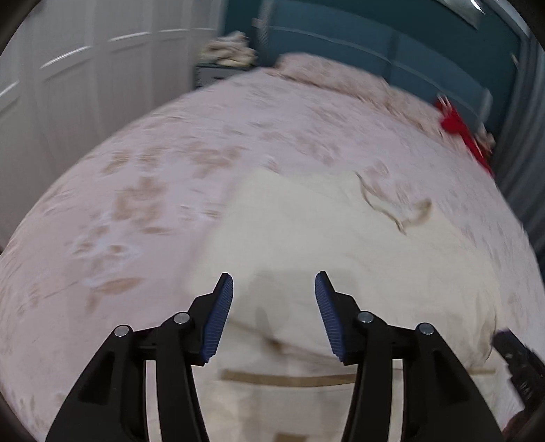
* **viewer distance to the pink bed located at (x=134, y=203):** 0.27 m.
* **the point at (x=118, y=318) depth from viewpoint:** 0.17 m.
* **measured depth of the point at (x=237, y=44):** 1.18 m.
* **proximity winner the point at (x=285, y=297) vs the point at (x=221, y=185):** The point at (x=285, y=297).
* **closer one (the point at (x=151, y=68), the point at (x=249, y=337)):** The point at (x=249, y=337).
